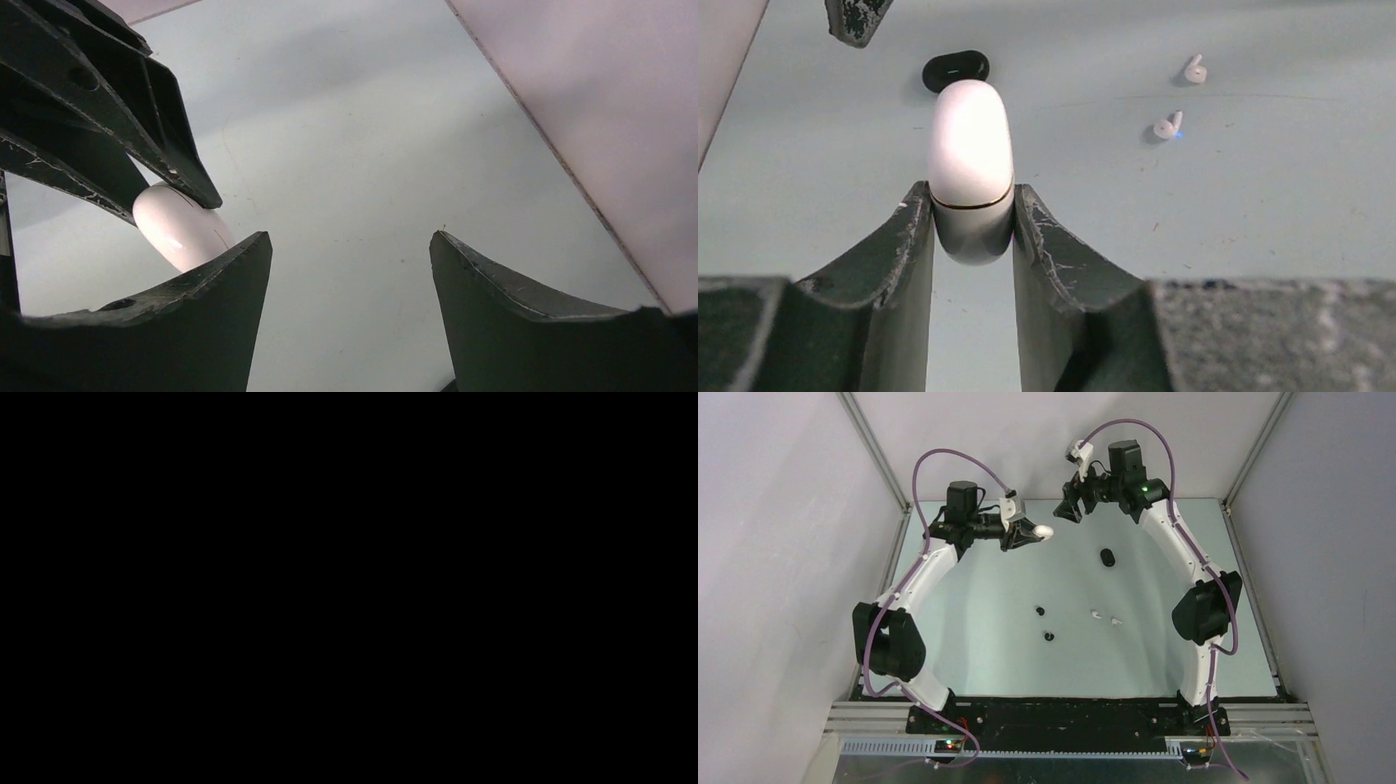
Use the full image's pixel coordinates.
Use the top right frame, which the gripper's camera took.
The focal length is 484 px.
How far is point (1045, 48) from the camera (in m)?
0.483
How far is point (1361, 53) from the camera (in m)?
0.411
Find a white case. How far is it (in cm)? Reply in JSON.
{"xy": [970, 152], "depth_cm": 12.6}
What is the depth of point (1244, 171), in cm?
39.0
